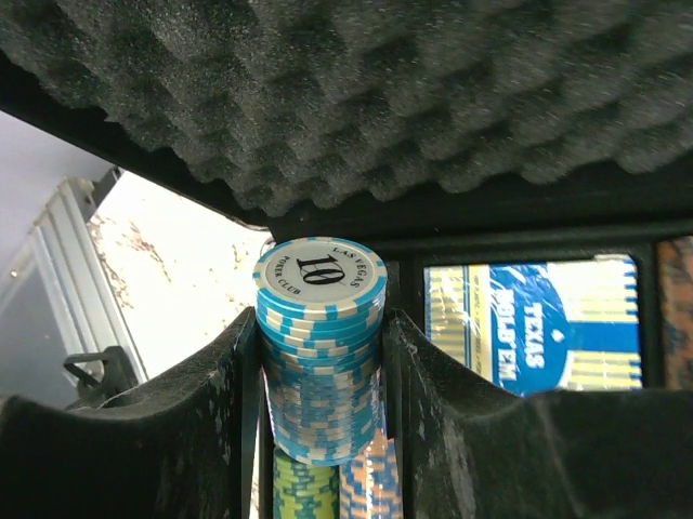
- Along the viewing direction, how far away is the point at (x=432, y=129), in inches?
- Looks like 6.1 in.
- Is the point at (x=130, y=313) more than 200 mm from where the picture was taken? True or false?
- True
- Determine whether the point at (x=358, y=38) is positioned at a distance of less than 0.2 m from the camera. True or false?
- True
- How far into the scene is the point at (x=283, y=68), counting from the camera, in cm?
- 13.0 cm.
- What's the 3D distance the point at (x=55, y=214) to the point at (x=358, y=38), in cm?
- ~46.0 cm
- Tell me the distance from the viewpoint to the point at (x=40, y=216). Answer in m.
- That's 0.461 m.
